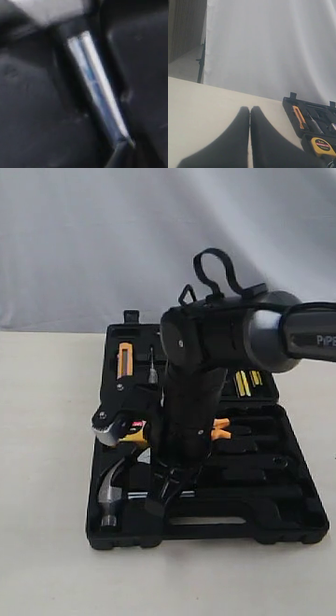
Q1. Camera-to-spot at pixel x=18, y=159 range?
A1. 4.7in

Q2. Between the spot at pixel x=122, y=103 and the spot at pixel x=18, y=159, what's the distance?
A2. 1.6in

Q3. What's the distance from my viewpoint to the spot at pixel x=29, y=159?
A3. 4.7in

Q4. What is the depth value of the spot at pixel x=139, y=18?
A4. 4.3in

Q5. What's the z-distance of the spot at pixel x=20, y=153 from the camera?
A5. 4.7in

